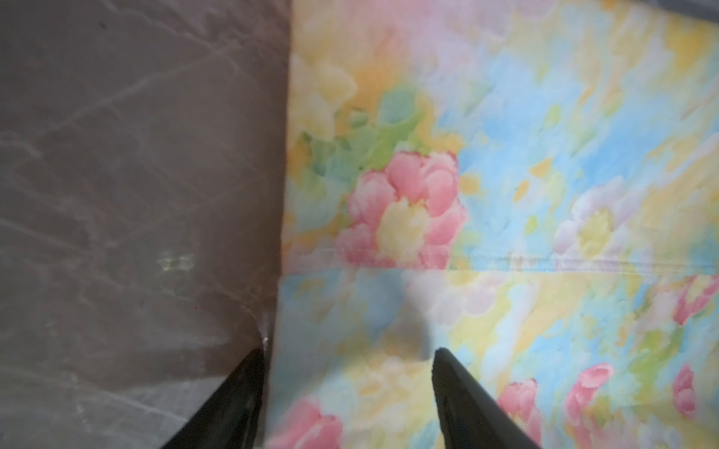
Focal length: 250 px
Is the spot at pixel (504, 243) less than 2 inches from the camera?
no
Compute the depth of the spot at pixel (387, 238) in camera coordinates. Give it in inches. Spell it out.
three inches
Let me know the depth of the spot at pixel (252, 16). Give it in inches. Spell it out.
three inches
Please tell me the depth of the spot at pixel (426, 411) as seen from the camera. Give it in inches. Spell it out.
four inches
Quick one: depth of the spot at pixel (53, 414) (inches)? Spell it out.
three inches
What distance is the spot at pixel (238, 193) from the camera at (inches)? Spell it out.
three inches
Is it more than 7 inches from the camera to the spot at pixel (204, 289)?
no
